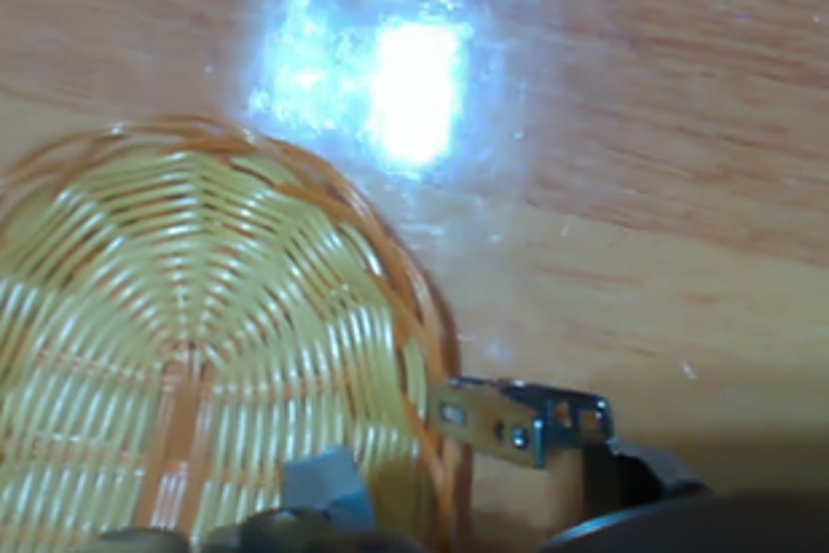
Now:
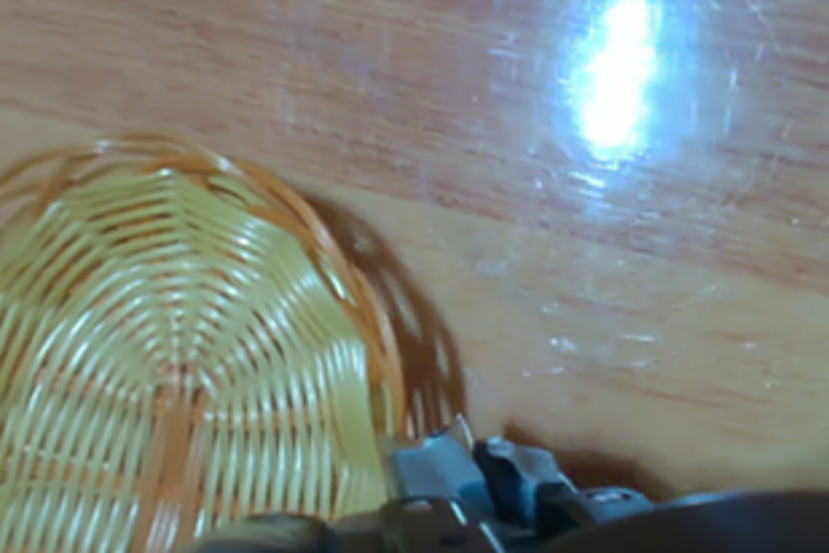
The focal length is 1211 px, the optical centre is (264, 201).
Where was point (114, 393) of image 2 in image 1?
[118, 371]
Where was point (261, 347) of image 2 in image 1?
[271, 320]
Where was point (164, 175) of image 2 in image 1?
[184, 157]
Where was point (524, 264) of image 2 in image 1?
[514, 238]
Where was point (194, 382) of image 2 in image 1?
[201, 357]
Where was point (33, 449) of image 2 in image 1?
[32, 430]
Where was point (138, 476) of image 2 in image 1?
[142, 451]
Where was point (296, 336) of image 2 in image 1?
[309, 308]
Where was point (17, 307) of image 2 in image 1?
[21, 289]
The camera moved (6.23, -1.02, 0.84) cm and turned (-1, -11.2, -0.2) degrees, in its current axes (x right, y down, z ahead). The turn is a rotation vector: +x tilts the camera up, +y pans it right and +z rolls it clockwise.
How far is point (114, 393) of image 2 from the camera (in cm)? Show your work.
Same point in image 1: (118, 371)
Lens distortion: small
Without the rotation = (118, 371) rotated by (1, 11.2, 0.2) degrees = (355, 349)
Disparity in x = 355 − 114 = 241 px
Pixels from centre = 355 − 264 = 91 px
Depth = (focal length × move right − pixels from centre × move ahead) ÷ disparity = (1211 × 6.23 − 91 × 0.84) ÷ 241 = (7544.53 − 76.44) ÷ 241 = 7468.09 ÷ 241 = 31.0 cm
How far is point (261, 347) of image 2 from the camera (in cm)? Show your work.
Same point in image 1: (271, 320)
Lens distortion: small
Without the rotation = (271, 320) rotated by (1, 11.2, 0.2) degrees = (510, 301)
Disparity in x = 510 − 261 = 249 px
Pixels from centre = 510 − 264 = 246 px
Depth = (focal length × move right − pixels from centre × move ahead) ÷ disparity = (1211 × 6.23 − 246 × 0.84) ÷ 249 = (7544.53 − 206.64) ÷ 249 = 7337.89 ÷ 249 = 29.5 cm
